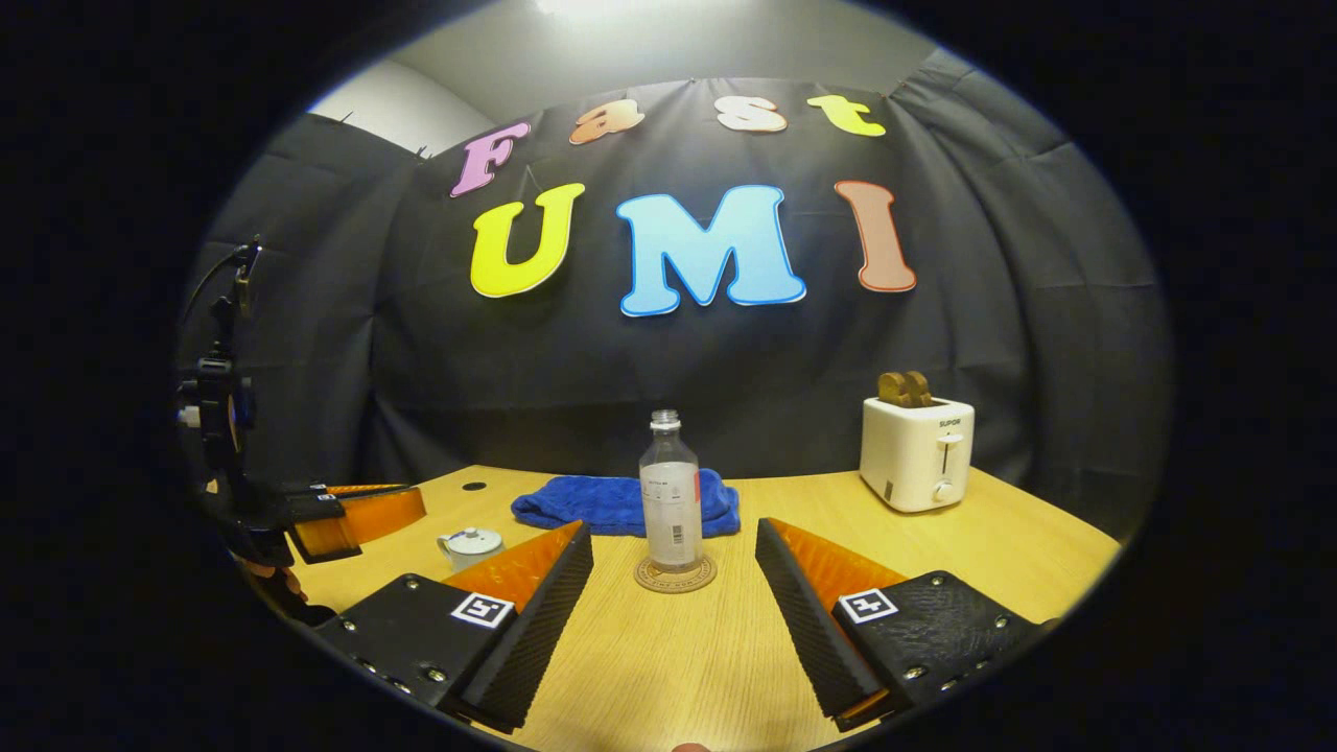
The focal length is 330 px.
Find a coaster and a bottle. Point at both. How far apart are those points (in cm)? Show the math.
Coaster: at (661, 581), depth ≈ 30.4 cm
Bottle: at (671, 471), depth ≈ 30.9 cm
Gap across the image ≈ 14.7 cm
Depth gap = 30.9 - 30.4 = 0.5 cm
Total distance = sqrt(gap across the image^2 + depth gap^2) = sqrt(14.7^2 + 0.5^2) = 14.7 cm
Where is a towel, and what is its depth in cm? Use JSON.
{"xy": [578, 497], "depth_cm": 49.3}
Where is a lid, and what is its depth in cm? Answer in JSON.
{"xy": [471, 541], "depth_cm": 27.0}
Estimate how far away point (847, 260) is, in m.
0.554
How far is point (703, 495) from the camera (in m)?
0.458
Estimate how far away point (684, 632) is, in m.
0.218
